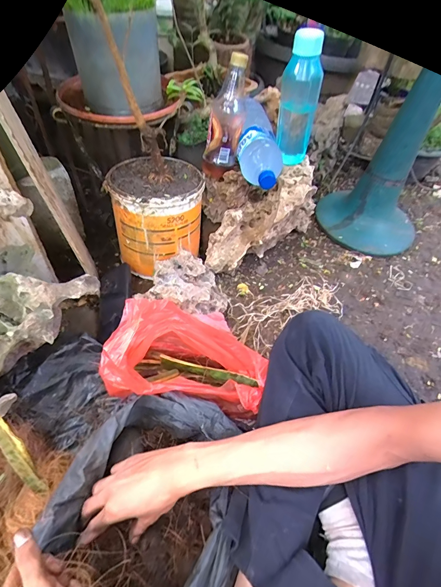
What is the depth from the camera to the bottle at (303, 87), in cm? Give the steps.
Edge pixels: (313, 27), (285, 165)
Real size across the line of sight ≈ 28.7 cm
Size in the image = √((313 − 285)² + (165 − 27)²) = 141 px
Focal length ≈ 310 px
Distance from the camera = focal length × real size / size in the image = 310 × 28.7 / 141 = 63.1 cm
